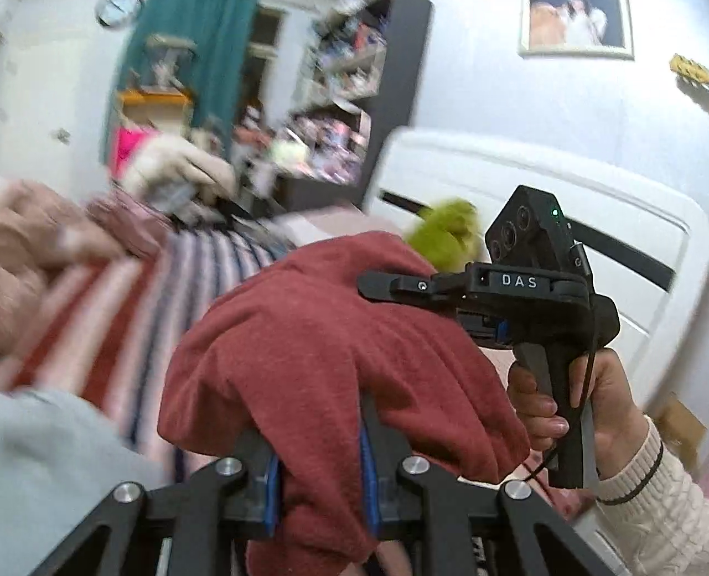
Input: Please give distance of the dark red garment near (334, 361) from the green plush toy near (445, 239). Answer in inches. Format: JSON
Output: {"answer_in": 34.6}
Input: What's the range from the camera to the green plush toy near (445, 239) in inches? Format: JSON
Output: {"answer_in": 36.4}
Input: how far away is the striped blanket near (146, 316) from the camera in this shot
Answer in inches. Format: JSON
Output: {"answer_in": 26.5}
